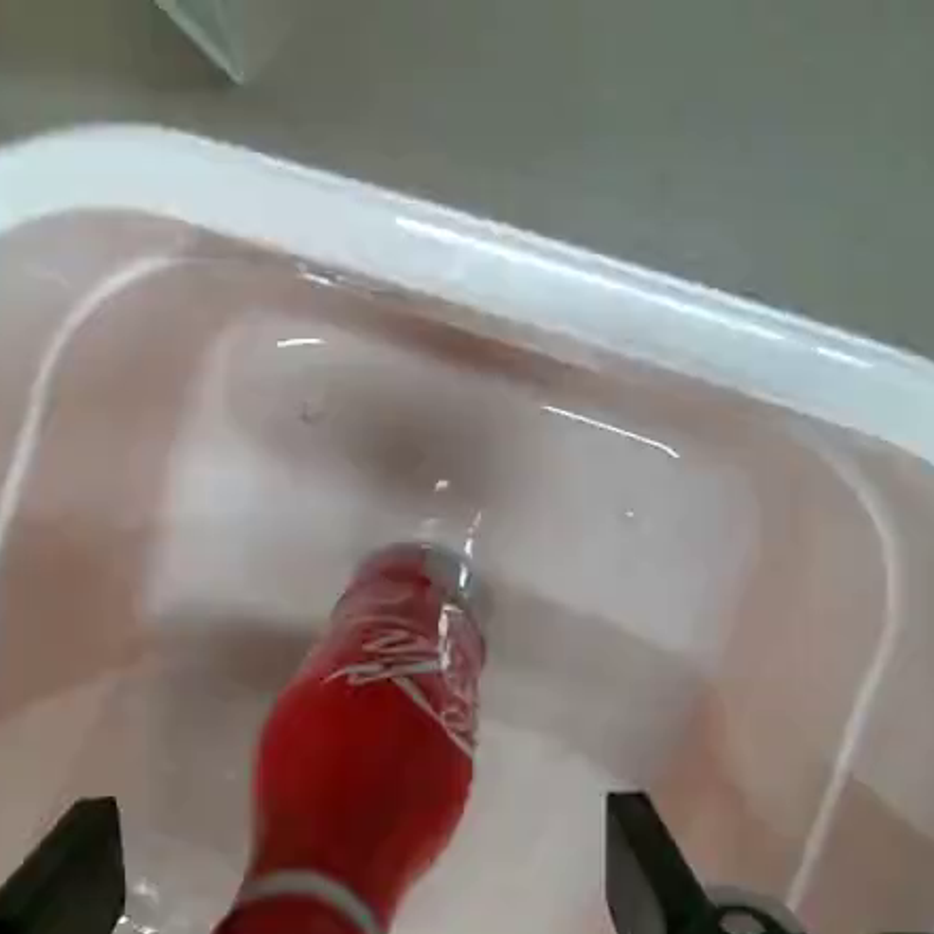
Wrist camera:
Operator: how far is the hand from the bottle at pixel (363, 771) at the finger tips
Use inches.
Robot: 0.5 in
